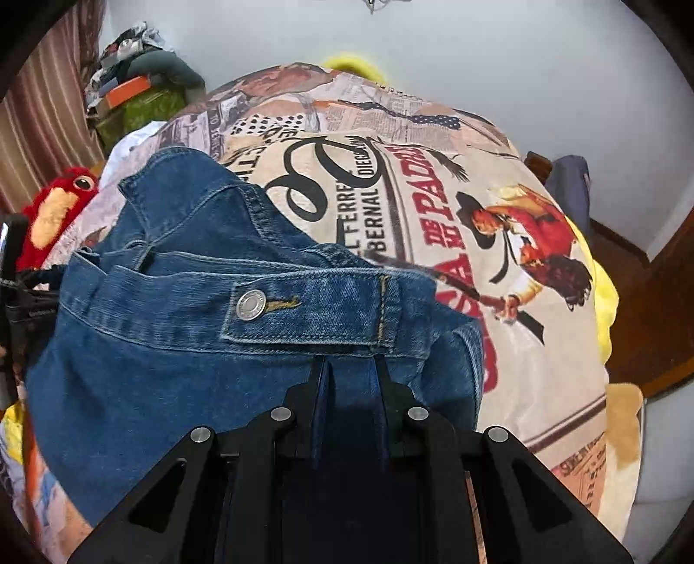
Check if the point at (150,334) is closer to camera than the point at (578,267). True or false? true
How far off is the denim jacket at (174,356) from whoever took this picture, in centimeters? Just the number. 10.9
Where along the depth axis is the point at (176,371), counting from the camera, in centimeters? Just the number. 10.7
